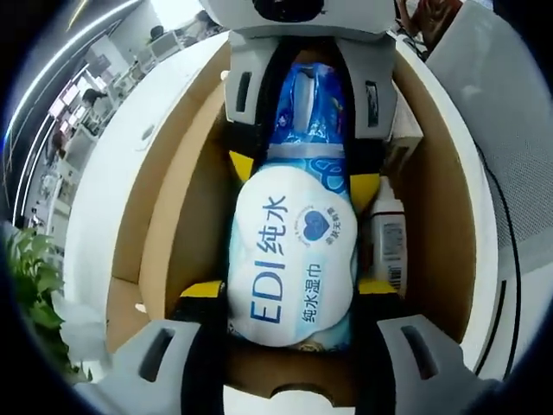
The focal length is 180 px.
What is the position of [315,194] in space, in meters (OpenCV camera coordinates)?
(0.018, -0.004, 0.106)

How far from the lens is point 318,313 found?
0.085 metres

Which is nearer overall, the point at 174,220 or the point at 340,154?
the point at 174,220

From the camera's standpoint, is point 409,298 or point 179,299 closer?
point 179,299

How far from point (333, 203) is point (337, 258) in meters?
0.031

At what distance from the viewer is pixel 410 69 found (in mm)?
102

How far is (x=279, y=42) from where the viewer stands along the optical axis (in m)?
0.072

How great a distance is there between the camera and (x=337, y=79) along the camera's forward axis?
0.483 feet

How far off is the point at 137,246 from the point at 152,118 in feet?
1.075

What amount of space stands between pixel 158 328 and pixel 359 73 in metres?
0.151

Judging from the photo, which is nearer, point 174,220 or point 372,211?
point 174,220

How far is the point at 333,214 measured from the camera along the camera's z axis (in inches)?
3.94

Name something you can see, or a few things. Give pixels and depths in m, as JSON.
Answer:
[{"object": "small white bottle", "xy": [386, 247], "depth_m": 0.114}, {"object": "wet wipes pack", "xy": [295, 259], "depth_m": 0.096}, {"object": "open shoe box", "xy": [173, 225], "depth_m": 0.090}]

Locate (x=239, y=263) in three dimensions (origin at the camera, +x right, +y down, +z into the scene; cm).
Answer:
(-2.7, 3.7, 10.3)

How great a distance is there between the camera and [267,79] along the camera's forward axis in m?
0.090

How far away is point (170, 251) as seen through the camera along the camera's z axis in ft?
0.266

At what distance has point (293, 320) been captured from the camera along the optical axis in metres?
0.086

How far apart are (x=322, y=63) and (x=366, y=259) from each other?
8.19 inches
